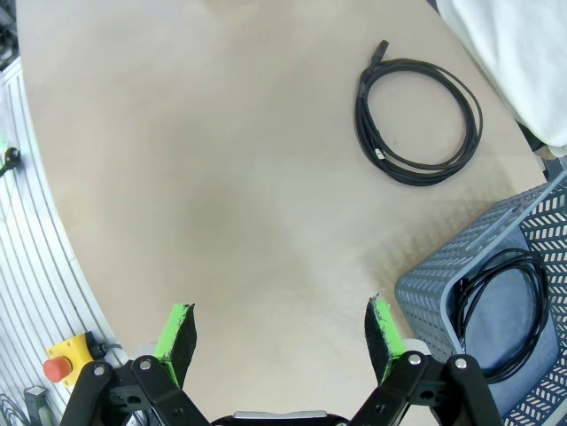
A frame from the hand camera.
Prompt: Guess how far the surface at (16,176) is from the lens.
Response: 47.1 cm

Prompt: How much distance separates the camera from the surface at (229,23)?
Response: 35.8 cm

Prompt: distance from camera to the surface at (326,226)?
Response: 33.8 cm

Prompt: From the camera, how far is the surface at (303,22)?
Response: 36.1 cm

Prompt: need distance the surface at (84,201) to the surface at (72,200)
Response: 2.0 cm

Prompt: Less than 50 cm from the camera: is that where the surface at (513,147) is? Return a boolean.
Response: true

